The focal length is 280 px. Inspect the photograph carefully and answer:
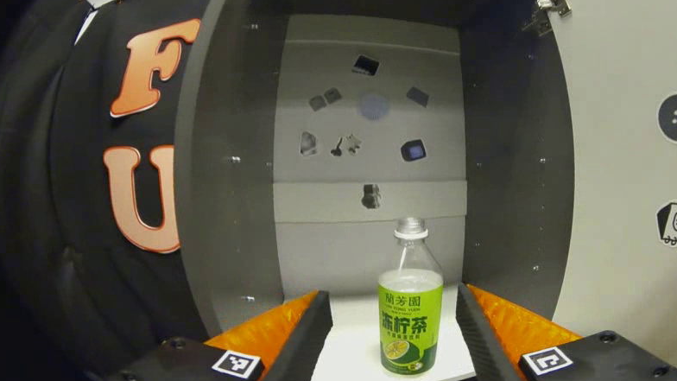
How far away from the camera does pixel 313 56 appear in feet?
1.47

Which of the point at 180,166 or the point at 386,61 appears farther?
the point at 386,61

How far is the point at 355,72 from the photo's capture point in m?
0.46

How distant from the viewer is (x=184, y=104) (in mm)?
171

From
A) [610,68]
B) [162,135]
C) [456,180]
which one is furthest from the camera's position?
[162,135]

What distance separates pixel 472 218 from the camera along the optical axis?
446mm

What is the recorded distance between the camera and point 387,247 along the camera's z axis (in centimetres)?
46.6

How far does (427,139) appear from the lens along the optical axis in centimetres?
46.9

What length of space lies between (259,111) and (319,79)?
16.5 cm

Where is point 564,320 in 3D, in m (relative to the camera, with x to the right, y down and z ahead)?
(0.248, 0.188, 0.207)

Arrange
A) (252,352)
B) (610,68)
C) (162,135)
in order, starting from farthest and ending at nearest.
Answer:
(162,135), (610,68), (252,352)

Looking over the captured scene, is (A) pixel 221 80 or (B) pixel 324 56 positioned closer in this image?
(A) pixel 221 80

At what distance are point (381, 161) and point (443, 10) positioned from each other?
34.5cm

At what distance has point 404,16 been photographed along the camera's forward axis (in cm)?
42.3

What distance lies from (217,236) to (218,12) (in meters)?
0.21

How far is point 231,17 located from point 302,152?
29.3 cm

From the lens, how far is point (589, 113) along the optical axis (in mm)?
179

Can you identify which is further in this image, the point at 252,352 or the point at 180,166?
the point at 180,166

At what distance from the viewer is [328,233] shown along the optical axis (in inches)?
18.23

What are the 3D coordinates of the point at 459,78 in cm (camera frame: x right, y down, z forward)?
(23.4, -25.3, 46.5)

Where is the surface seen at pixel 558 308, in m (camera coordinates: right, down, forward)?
(0.246, 0.172, 0.221)

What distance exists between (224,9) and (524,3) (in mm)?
383

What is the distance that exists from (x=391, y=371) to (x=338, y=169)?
1.152 feet
